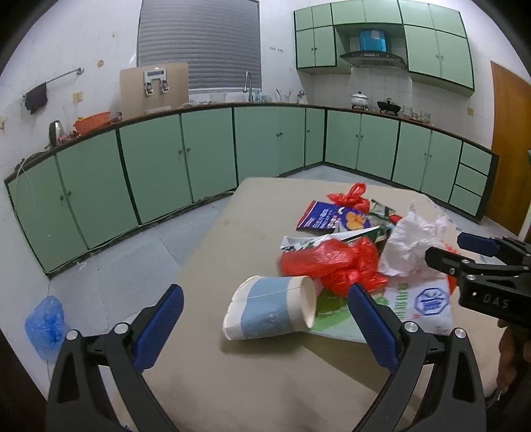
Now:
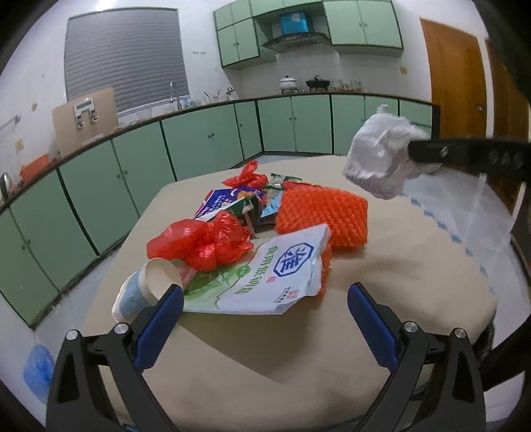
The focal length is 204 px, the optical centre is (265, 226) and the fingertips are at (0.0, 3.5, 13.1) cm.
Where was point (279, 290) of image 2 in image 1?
[430, 327]
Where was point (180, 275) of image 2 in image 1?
[315, 295]
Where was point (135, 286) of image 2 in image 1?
[280, 307]
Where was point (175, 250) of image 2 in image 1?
[323, 271]
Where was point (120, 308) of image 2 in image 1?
[243, 325]
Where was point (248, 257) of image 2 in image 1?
[380, 289]
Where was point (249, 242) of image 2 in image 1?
[382, 274]
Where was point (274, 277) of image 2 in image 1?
[419, 315]
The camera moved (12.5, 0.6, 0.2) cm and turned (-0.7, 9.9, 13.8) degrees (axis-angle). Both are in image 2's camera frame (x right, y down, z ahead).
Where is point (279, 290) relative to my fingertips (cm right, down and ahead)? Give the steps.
Match in image 1: (430, 327)
Lens distortion: too large to triangulate
Depth ≈ 13.6 cm
Right of the camera = (x - centre x) × depth / focal length = (279 - 265) × 13.6 / 204 = 0.9 cm
Down from the camera = (y - centre y) × depth / focal length = (290 - 226) × 13.6 / 204 = 4.3 cm
Offset = (right, down, depth) - fingertips = (0.9, 4.3, 13.6) - (0.0, 3.5, 13.1) = (0.9, 0.8, 0.5) cm
Between the fingers? maybe
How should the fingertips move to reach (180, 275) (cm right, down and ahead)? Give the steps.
Match in image 1: (315, 295)
Lens distortion: too large to triangulate
Depth ≈ 20.2 cm
Right of the camera ≈ -9.2 cm
Down from the camera ≈ 5.3 cm
Offset = (right, down, depth) - fingertips = (-9.2, 5.3, 20.2) - (0.0, 3.5, 13.1) = (-9.2, 1.8, 7.1) cm
Between the fingers? no
